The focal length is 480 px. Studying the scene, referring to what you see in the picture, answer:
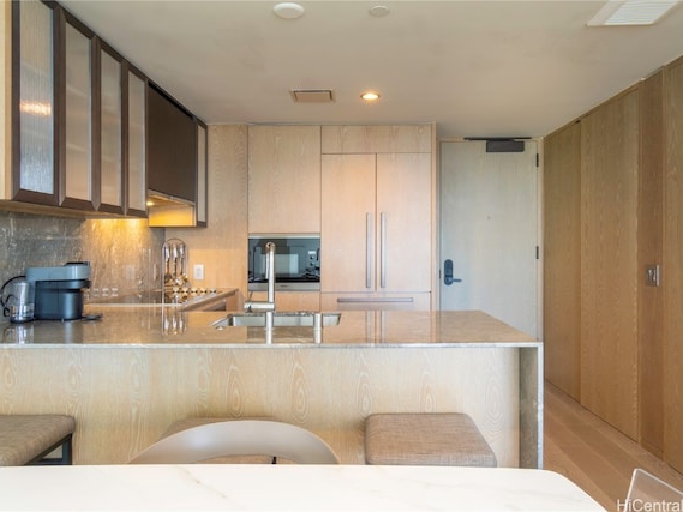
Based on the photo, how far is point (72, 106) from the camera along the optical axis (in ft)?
6.92

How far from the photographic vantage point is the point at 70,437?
1.75 m

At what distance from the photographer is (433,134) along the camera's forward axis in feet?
13.0

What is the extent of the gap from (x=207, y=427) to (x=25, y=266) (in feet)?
5.92

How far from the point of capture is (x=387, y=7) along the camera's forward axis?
202 centimetres

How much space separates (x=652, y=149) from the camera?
2.90 metres

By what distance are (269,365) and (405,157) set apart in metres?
2.56

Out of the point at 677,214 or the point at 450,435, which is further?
the point at 677,214

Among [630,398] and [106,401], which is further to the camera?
[630,398]

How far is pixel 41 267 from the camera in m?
2.23

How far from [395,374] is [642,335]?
1984mm

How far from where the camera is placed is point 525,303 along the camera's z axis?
4.66 m

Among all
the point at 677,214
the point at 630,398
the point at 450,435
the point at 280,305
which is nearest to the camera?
the point at 450,435

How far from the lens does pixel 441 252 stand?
15.4ft

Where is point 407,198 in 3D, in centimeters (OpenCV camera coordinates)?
(54, -47, 397)

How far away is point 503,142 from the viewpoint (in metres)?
4.59

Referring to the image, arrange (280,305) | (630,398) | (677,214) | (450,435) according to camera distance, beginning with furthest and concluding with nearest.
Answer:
(280,305) → (630,398) → (677,214) → (450,435)

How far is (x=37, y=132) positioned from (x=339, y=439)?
5.47 feet

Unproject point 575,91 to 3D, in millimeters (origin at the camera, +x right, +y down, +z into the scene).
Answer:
(1525, -1072, 3191)

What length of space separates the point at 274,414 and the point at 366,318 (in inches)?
25.9

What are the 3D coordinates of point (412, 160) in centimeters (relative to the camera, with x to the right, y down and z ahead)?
(58, -78, 396)

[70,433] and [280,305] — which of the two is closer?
[70,433]

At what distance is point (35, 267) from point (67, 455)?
35.8 inches
